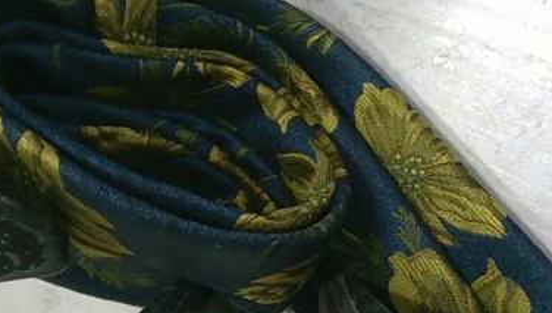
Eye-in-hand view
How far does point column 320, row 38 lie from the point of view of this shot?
About 15.0 cm
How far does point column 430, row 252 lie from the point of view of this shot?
About 13.2 cm
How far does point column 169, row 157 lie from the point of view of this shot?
About 13.9 cm
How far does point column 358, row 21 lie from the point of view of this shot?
About 15.3 cm
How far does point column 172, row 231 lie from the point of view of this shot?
About 11.3 cm
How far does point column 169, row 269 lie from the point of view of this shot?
About 12.3 cm
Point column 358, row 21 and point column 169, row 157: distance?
About 5.5 cm
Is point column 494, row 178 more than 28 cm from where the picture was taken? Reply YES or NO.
NO
